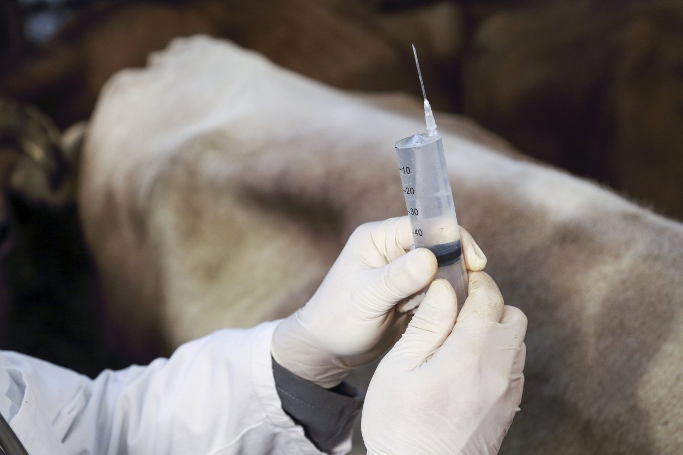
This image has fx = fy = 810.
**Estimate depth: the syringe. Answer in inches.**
19.6 inches

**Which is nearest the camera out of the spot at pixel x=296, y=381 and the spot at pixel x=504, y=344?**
The spot at pixel x=504, y=344

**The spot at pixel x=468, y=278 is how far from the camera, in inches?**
21.1 inches

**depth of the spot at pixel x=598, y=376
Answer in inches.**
22.6 inches

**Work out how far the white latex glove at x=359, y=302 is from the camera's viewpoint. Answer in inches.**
21.5 inches

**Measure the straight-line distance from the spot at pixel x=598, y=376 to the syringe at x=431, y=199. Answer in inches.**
7.6 inches

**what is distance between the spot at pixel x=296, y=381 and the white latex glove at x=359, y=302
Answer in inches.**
3.8 inches

